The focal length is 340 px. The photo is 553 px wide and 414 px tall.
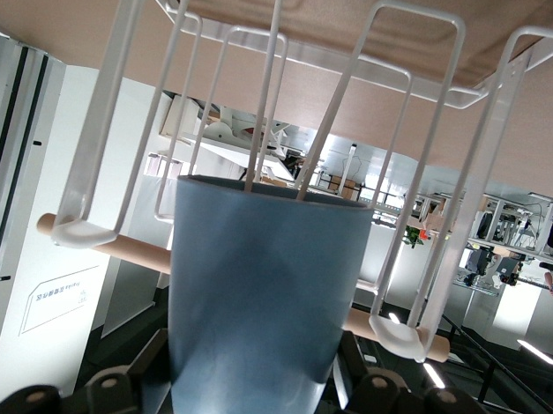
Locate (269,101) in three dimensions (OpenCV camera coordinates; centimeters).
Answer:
(-0.9, -13.2, 43.1)

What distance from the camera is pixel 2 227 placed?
561 millimetres

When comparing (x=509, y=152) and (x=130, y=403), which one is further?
(x=509, y=152)

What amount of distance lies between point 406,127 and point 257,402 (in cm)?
34.0

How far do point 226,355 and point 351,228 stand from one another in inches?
2.38

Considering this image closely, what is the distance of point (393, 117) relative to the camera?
35.7cm

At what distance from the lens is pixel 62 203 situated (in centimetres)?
19.1

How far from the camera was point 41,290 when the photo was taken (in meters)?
2.018

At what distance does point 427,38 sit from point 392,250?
0.118m

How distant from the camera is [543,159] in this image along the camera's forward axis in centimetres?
34.2

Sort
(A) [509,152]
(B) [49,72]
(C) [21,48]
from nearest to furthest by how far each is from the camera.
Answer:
(A) [509,152], (C) [21,48], (B) [49,72]

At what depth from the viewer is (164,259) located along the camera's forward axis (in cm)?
19.5

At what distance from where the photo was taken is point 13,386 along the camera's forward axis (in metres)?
2.011

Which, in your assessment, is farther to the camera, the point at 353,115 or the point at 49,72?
the point at 49,72

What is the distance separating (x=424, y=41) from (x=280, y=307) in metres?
0.168

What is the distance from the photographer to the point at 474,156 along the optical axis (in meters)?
0.150

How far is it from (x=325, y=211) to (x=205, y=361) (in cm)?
6.7

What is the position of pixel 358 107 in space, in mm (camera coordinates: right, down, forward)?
(85, -104, 357)

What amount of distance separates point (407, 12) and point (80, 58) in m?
0.501

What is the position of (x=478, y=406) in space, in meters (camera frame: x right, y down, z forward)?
(0.057, 0.057, 0.095)

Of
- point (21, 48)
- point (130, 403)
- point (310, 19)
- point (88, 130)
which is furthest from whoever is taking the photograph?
point (21, 48)

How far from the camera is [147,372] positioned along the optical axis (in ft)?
0.397

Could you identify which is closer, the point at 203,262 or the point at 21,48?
the point at 203,262
